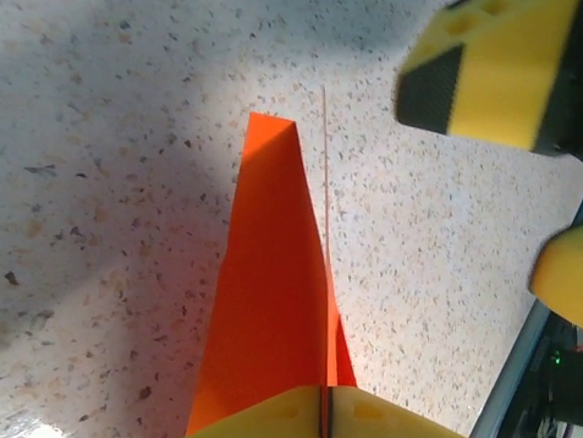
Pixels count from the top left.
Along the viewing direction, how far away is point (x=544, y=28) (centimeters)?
Roughly 13.8 cm.

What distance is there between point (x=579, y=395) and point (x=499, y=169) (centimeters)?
Close to 19.8 cm.

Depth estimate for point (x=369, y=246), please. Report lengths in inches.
Looks like 8.5 in.

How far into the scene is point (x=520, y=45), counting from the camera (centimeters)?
About 14.0 cm from the camera.

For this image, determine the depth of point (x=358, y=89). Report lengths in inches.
The depth is 8.2 in.

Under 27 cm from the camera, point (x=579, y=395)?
no

